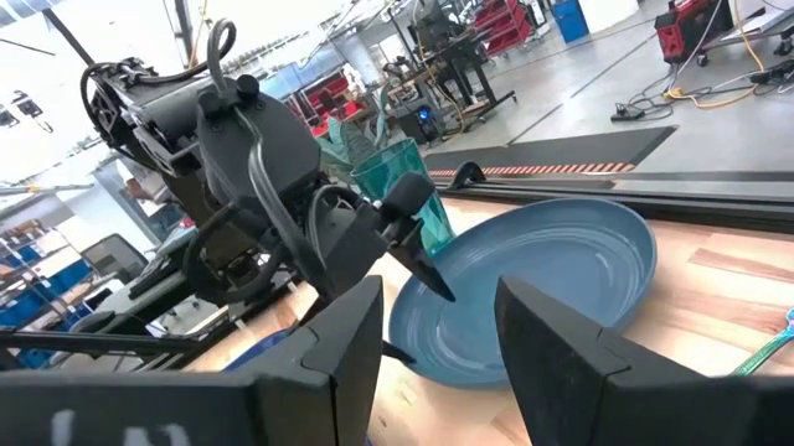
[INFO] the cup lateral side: left
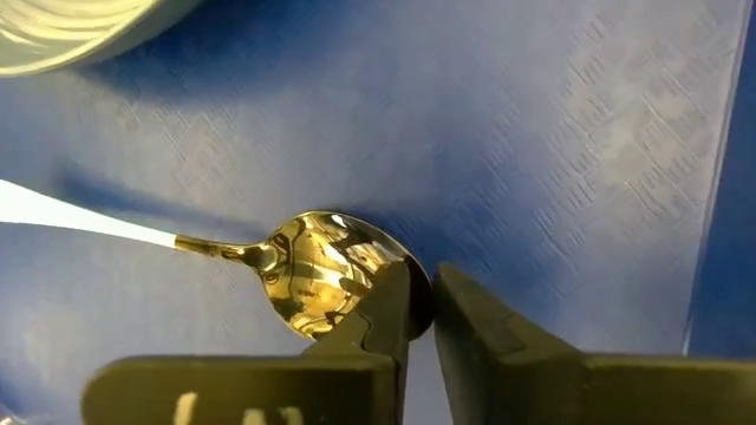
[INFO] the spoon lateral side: left
